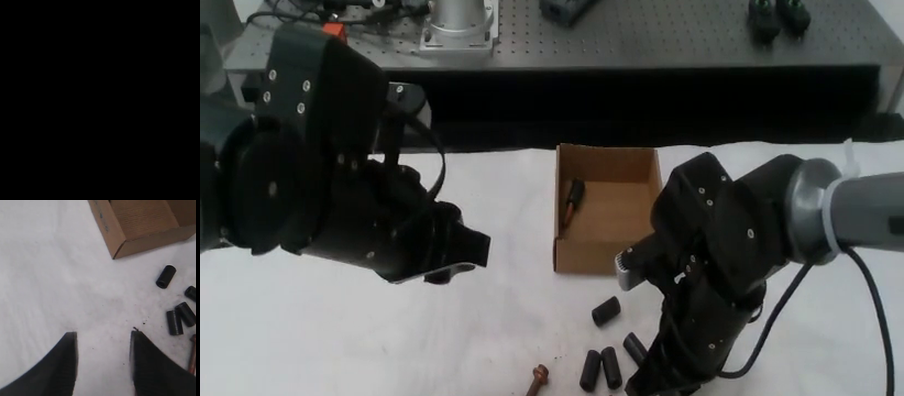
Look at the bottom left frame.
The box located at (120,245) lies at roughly 26.6 cm from the camera.
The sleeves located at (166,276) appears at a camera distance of 29.7 cm.
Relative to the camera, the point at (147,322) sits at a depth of 28.5 cm.
